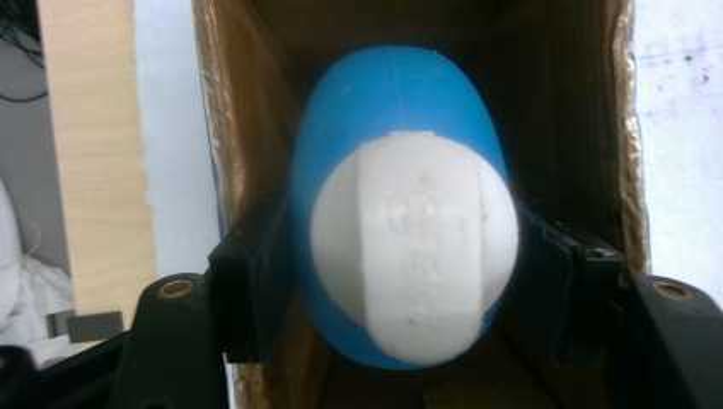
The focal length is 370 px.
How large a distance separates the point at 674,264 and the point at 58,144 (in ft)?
1.483

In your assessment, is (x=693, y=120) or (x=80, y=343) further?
(x=80, y=343)

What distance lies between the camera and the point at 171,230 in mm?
270

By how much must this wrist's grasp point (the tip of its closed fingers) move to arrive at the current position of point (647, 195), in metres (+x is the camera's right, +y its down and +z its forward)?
(0.176, -0.014, 0.126)

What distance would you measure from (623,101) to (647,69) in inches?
7.89

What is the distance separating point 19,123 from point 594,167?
1.378 m

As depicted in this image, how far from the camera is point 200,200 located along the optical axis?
26.7 centimetres

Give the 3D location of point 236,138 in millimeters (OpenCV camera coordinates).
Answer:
(-34, -18, 100)

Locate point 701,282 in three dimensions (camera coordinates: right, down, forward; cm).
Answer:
(22.0, 5.0, 23.8)

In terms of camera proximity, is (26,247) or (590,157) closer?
(590,157)

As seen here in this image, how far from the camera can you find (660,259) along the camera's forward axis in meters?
0.240

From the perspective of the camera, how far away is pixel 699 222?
238mm

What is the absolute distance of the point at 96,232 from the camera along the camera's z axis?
11.22 inches

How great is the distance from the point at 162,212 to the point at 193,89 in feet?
0.303

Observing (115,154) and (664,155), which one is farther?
(115,154)

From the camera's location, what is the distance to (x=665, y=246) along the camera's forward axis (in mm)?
239

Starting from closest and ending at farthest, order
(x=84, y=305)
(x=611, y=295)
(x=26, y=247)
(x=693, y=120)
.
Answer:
(x=611, y=295) < (x=693, y=120) < (x=84, y=305) < (x=26, y=247)

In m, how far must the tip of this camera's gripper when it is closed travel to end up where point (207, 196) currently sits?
0.196

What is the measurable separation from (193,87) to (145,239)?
0.120 meters

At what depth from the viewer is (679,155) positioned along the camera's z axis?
0.238 m

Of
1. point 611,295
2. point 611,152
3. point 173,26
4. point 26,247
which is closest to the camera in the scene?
point 611,295

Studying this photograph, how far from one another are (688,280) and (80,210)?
436 millimetres

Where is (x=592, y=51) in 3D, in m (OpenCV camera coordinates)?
(0.061, -0.041, 0.097)

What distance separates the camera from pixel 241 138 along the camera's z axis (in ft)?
0.327

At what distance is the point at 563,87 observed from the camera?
11.3 centimetres

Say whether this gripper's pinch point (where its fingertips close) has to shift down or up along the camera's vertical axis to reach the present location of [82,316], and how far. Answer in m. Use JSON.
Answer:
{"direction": "down", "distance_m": 0.078}

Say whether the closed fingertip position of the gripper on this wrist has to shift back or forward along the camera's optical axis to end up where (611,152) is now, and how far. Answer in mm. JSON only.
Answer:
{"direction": "back", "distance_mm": 18}
